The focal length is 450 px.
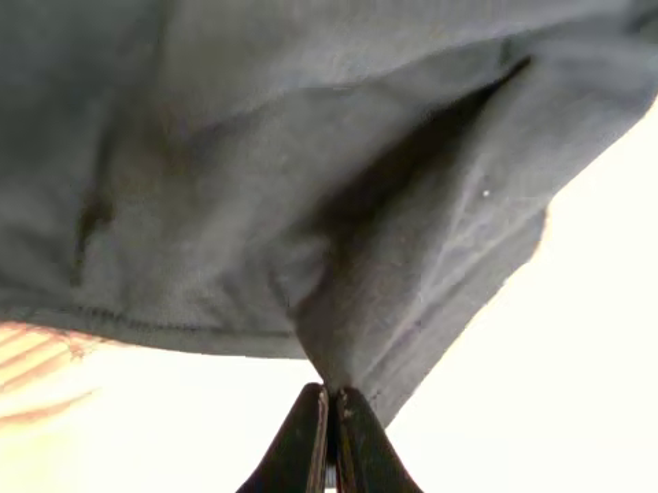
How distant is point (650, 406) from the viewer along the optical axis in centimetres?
28.7

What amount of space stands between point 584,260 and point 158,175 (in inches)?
8.15

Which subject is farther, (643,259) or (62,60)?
(643,259)

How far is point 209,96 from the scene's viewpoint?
0.14 m

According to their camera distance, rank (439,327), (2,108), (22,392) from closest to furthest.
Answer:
(2,108) → (22,392) → (439,327)

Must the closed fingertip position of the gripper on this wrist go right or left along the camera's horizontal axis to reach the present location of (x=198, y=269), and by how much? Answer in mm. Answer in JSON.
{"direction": "left", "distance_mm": 47}

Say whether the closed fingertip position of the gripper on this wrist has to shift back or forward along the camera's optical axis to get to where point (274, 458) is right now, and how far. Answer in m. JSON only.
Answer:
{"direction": "back", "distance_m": 0.033}

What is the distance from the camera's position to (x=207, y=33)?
0.14 meters

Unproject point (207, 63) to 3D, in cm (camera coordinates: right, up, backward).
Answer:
(-3.8, 5.7, -14.0)

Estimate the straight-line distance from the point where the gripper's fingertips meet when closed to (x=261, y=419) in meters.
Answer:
0.12

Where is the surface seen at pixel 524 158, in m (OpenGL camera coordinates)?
(0.083, 0.038, -0.188)

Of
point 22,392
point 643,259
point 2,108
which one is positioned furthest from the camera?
point 643,259

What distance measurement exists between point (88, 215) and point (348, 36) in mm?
106

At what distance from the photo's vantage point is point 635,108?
0.666ft

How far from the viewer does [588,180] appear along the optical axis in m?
0.21

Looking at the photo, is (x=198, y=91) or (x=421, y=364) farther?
(x=421, y=364)

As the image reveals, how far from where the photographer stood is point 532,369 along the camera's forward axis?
9.42 inches

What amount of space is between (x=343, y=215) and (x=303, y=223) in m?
0.02

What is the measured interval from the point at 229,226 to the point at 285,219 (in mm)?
22

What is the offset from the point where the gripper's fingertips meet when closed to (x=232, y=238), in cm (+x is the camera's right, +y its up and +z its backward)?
(-3.5, 3.7, -6.5)

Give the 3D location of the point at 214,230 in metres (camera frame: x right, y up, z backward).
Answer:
(-0.039, 0.005, -0.154)

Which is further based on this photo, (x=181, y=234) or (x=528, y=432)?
(x=528, y=432)

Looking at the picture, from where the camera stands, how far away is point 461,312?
0.687ft

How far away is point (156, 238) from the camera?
150 millimetres

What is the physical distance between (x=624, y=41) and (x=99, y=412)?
0.27 meters

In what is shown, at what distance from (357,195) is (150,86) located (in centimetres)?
8.1

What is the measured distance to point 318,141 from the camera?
0.16 m
